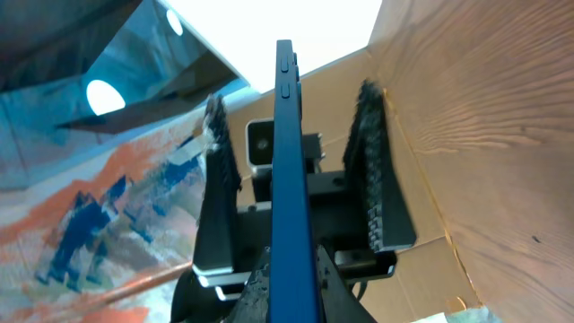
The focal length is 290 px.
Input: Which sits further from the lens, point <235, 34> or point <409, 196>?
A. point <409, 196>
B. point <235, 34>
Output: A.
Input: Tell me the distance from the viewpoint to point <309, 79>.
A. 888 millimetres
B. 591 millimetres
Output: A.
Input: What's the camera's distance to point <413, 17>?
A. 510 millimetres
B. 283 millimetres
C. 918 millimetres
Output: A.
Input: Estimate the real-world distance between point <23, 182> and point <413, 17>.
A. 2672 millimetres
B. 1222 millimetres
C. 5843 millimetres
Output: B.
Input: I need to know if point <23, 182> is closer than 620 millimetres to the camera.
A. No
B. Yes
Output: A.
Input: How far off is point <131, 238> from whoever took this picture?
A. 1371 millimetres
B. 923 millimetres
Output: B.
